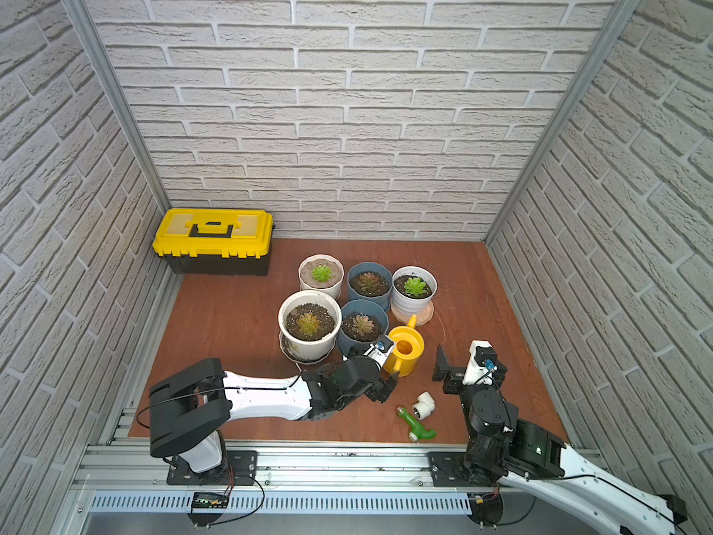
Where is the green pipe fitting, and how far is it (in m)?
(417, 433), 0.786 m
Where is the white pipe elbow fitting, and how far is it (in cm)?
(425, 404), 82.7 cm
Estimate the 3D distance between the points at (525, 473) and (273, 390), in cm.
44.7
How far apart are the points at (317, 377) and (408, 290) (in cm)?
46.3
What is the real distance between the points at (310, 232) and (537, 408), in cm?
88.4
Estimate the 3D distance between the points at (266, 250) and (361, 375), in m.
0.54
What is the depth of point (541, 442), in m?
0.55
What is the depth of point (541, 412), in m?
0.85
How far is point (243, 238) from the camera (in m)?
1.00
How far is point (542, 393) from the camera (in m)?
0.88
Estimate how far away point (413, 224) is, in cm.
121.0
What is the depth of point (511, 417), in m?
0.52
